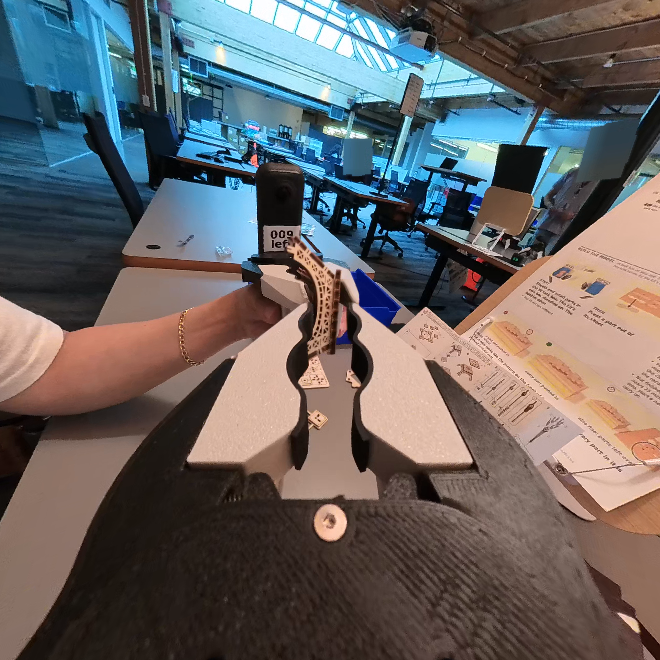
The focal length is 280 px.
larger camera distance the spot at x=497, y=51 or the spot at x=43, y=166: spot at x=497, y=51
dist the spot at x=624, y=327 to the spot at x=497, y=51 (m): 7.28
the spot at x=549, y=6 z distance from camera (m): 3.69
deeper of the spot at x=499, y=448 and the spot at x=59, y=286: spot at x=59, y=286
